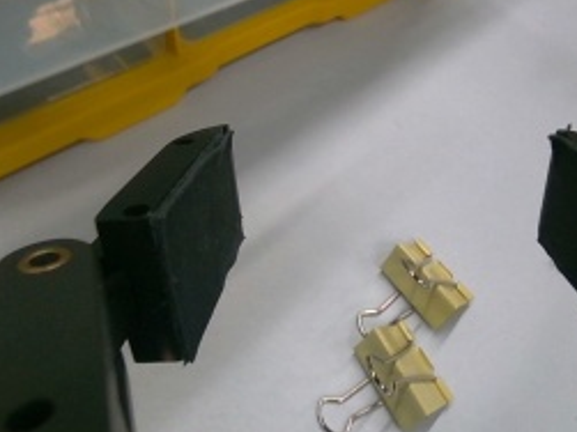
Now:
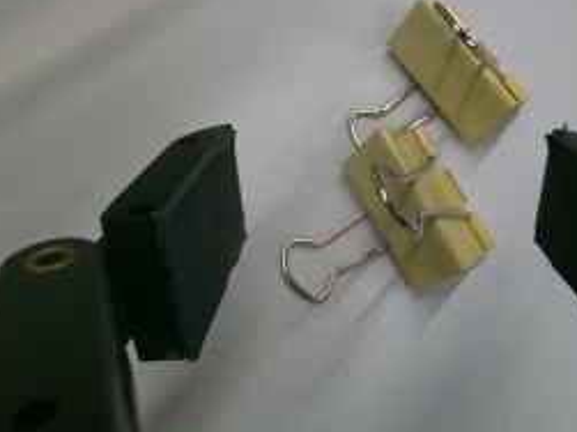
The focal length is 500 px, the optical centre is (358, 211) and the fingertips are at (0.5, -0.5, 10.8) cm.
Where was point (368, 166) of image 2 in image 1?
[366, 355]
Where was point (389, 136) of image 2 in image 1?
[380, 332]
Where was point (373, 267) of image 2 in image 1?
[375, 415]
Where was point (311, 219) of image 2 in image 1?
[336, 384]
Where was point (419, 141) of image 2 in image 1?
[402, 331]
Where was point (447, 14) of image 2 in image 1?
[419, 247]
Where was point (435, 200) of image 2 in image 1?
[411, 370]
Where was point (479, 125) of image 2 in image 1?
[440, 317]
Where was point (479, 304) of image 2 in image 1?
out of view
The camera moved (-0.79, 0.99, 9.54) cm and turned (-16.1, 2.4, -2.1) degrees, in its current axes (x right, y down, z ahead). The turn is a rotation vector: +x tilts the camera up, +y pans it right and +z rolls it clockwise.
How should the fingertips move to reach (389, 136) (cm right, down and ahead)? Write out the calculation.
In image 1: (380, 332)
Lens distortion: small
Corrected for the turn = (380, 332) rotated by (16.1, -2.4, 2.1) degrees = (357, 189)
Shift in y = 189 - 136 = 53 px
Pixels from centre = 189 - 211 = -22 px
Depth = (focal length * move down - pixels from centre * move ahead) / shift = (500 * 0.99 - (-22) * 9.54) / 53 = (495 - (-209.88)) / 53 = 704.88 / 53 = 13.3 cm
Right of the camera = (x - centre x) * depth / focal length = (389 - 358) * 13.3 / 500 = 0.8 cm
Down from the camera = (y - centre y) * depth / focal length = (136 - 211) * 13.3 / 500 = -2.0 cm
Offset = (right, down, depth) - fingertips = (0.8, -2.0, 13.3) - (0.5, -0.5, 10.8) = (0.3, -1.5, 2.5) cm
Is that point where the fingertips would close? no
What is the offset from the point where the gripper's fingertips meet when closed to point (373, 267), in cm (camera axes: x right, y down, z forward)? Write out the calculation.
In image 1: (375, 415)
Lens distortion: small
Corrected for the turn = (375, 415) rotated by (16.1, -2.4, 2.1) degrees = (349, 264)
Shift in x = 349 - 373 = -24 px
Pixels from centre = 349 - 358 = -9 px
Depth = (focal length * move right - pixels from centre * move ahead) / shift = (500 * (-0.79) - (-9) * 9.54) / (-24) = (-395 - (-85.86)) / (-24) = -309.14 / (-24) = 12.9 cm
Right of the camera = (x - centre x) * depth / focal length = (373 - 358) * 12.9 / 500 = 0.4 cm
Down from the camera = (y - centre y) * depth / focal length = (267 - 211) * 12.9 / 500 = 1.4 cm
Offset = (right, down, depth) - fingertips = (0.4, 1.4, 12.9) - (0.5, -0.5, 10.8) = (-0.1, 1.9, 2.1) cm
Is that point where the fingertips would close? no
